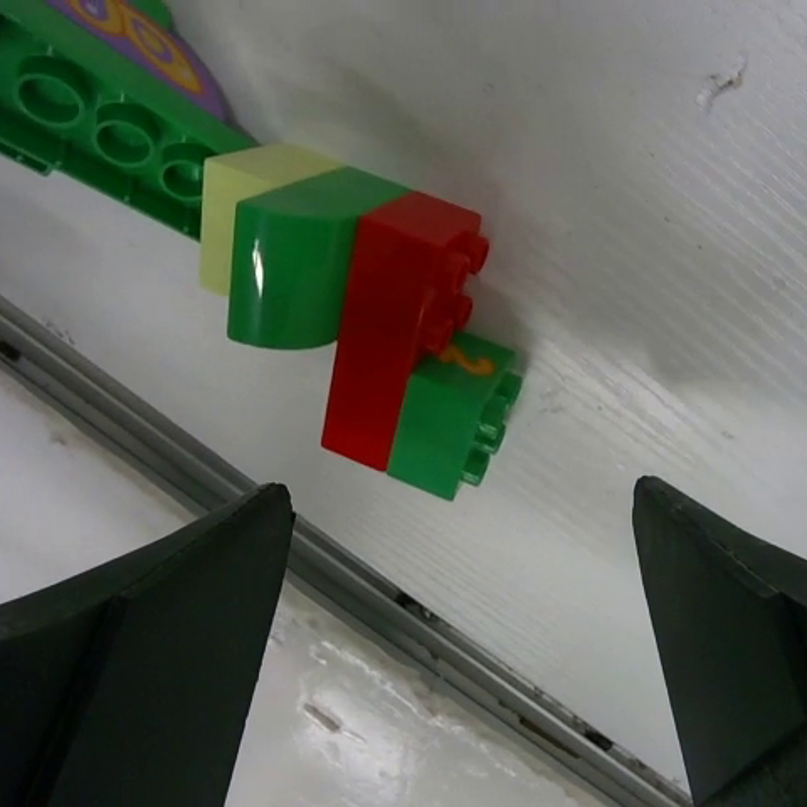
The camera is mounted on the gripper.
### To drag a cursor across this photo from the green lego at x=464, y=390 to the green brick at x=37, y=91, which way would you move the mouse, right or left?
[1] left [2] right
1

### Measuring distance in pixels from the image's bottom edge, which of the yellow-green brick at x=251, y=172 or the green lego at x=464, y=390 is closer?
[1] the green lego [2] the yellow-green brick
1

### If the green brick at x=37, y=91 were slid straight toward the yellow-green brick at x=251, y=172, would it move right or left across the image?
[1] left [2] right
2

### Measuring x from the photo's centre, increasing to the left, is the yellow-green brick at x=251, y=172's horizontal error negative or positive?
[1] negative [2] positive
2

